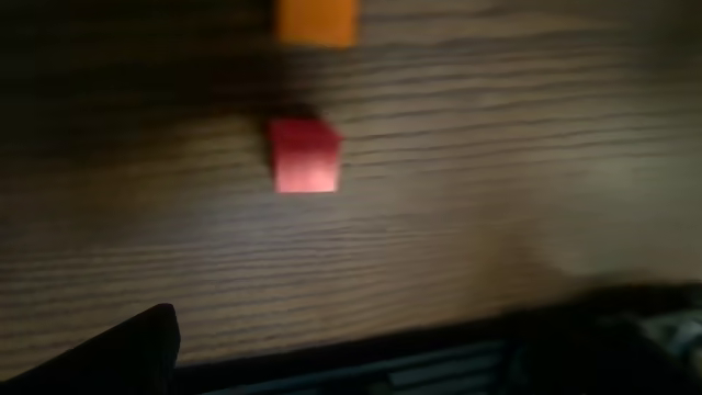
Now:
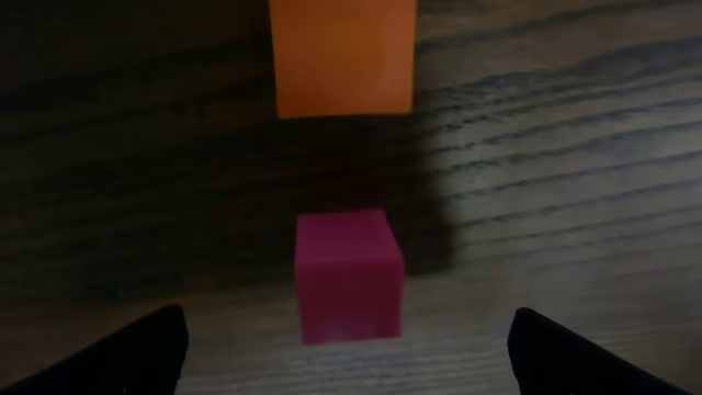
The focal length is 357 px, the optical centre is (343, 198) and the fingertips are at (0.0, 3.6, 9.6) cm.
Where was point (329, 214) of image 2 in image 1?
[291, 119]
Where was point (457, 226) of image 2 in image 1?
[367, 137]
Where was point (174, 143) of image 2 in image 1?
[199, 56]
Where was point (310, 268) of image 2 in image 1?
[285, 141]
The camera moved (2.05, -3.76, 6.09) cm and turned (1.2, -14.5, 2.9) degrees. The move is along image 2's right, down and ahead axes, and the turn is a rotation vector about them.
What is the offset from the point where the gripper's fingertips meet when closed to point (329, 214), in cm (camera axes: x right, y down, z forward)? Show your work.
Match in image 1: (291, 119)
Lens distortion: small
With the camera's turn undone = (291, 119) rotated by (-1.2, 14.5, -2.9) degrees = (378, 128)
Disparity in y = 128 − 214 = -86 px
Pixels from centre = 128 − 198 = -70 px
Depth = (focal length × move down − pixels from centre × move ahead) / disparity = (357 × (-3.76) − (-70) × 6.09) / (-86) = (-1342.32 − (-426.3)) / (-86) = -916.02 / (-86) = 10.7 cm
Right of the camera = (x − centre x) × depth / focal length = (329 − 343) × 10.7 / 357 = -0.4 cm
Down from the camera = (y − centre y) × depth / focal length = (214 − 198) × 10.7 / 357 = 0.5 cm
From the fingertips = (right, down, depth) − fingertips = (-0.4, 0.5, 10.7) − (0.0, 3.6, 9.6) = (-0.4, -3.1, 1.1) cm
Between the fingers? no
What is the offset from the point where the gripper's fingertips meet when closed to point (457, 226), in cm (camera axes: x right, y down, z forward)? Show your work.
Match in image 1: (367, 137)
Lens distortion: small
With the camera's turn undone = (367, 137) rotated by (-1.2, 14.5, -2.9) degrees = (458, 138)
Disparity in y = 138 − 226 = -88 px
Pixels from centre = 138 − 198 = -60 px
Depth = (focal length × move down − pixels from centre × move ahead) / disparity = (357 × (-3.76) − (-60) × 6.09) / (-88) = (-1342.32 − (-365.4)) / (-88) = -976.92 / (-88) = 11.1 cm
Right of the camera = (x − centre x) × depth / focal length = (457 − 343) × 11.1 / 357 = 3.5 cm
Down from the camera = (y − centre y) × depth / focal length = (226 − 198) × 11.1 / 357 = 0.9 cm
From the fingertips = (right, down, depth) − fingertips = (3.5, 0.9, 11.1) − (0.0, 3.6, 9.6) = (3.5, -2.7, 1.5) cm
Between the fingers? no
